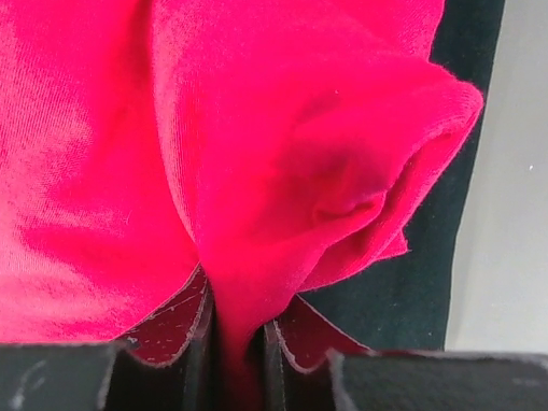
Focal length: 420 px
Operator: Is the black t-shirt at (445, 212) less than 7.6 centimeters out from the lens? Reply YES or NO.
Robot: NO.
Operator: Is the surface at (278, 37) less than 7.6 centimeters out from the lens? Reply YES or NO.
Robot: NO.
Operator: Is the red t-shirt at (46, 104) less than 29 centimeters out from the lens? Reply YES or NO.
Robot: YES.
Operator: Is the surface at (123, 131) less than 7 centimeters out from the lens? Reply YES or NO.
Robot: NO.
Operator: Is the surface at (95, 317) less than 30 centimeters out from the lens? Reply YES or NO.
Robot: YES.
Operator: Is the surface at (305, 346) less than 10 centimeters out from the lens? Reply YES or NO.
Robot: YES.
